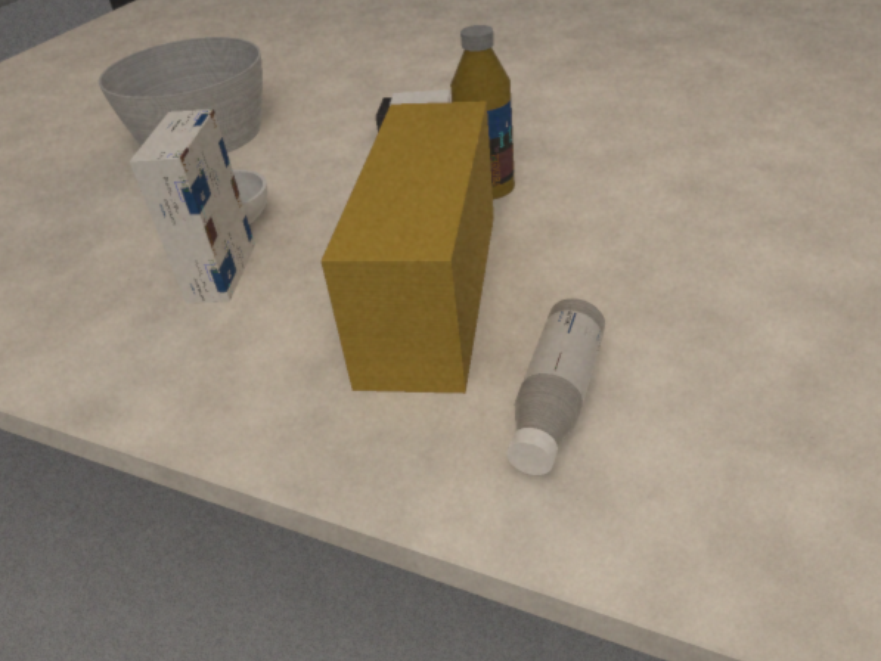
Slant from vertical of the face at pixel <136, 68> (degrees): 10°
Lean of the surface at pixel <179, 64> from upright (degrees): 12°
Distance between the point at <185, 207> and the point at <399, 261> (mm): 227 millimeters
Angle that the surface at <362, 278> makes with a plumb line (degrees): 0°
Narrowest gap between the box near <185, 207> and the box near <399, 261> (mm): 137 millimeters
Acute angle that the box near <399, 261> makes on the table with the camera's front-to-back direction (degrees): 13°
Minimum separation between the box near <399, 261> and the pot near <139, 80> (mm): 264 millimeters
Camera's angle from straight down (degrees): 50°
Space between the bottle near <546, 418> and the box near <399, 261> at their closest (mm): 45 millimeters
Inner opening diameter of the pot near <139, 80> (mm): 181 millimeters
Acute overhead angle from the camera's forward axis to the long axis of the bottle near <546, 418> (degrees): 25°
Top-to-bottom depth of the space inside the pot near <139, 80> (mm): 82 millimeters
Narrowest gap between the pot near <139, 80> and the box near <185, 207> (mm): 181 millimeters
